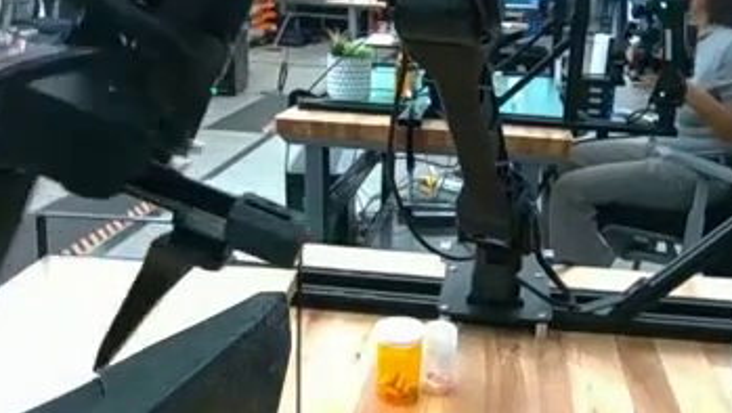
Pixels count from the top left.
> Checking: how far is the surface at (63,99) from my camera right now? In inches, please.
Close to 10.6 in.
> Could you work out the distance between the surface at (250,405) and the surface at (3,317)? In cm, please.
Looks like 47.0 cm.
